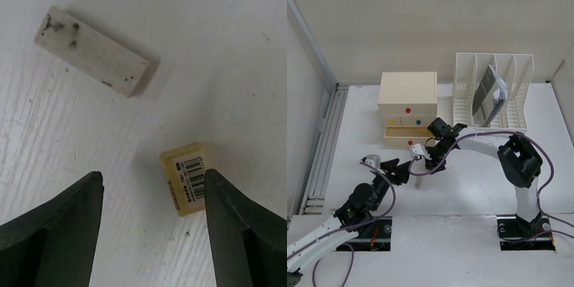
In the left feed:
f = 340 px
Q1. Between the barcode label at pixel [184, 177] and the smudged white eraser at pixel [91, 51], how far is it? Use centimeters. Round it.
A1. 8 centimetres.

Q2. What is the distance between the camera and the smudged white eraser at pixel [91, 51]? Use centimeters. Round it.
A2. 16 centimetres.

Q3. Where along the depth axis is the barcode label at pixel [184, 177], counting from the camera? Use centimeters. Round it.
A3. 16 centimetres.

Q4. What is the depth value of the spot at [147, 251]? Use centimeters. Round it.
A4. 19 centimetres.

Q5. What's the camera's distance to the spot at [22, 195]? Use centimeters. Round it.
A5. 19 centimetres.

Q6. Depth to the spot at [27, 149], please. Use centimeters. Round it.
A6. 18 centimetres.

